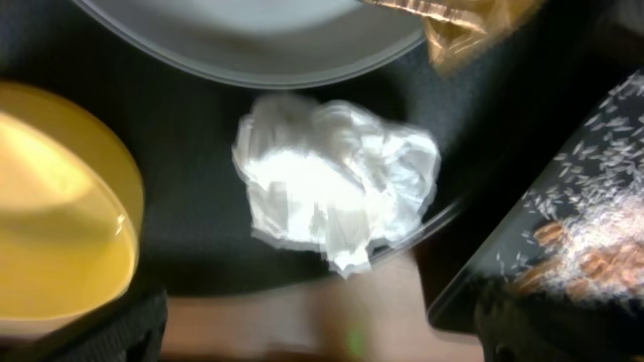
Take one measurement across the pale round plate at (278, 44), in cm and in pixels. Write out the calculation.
Actual size ≈ 11.0 cm
Opposite edges: (135, 44), (417, 44)
Size in the image = 417 - 135 = 282 px
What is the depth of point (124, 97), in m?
0.158
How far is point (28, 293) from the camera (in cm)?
17.4
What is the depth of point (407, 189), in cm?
15.7
